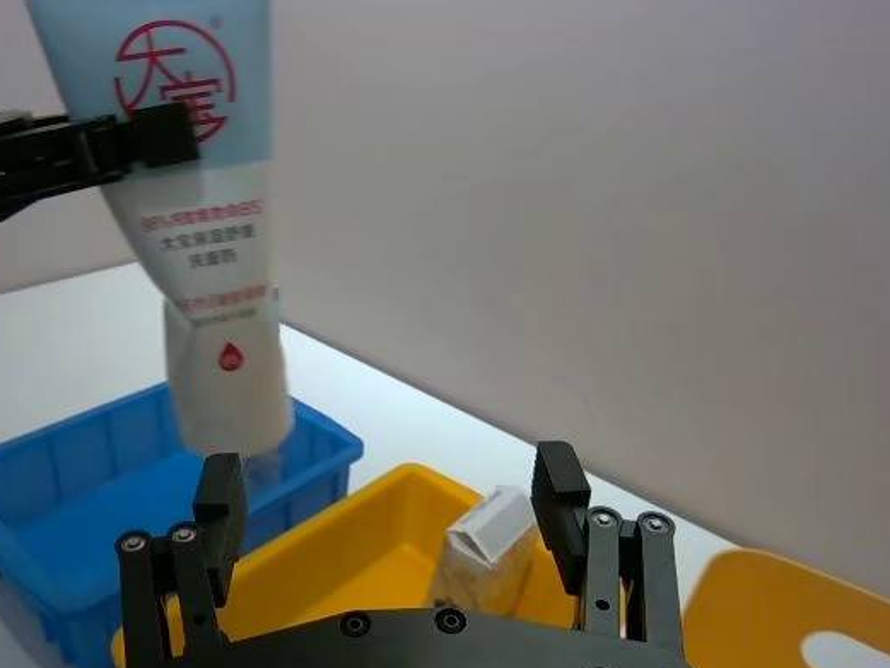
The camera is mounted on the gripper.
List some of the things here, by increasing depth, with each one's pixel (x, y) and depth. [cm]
- clear plastic package: [484, 564]; 35.9 cm
- yellow plastic bin: [380, 547]; 49.2 cm

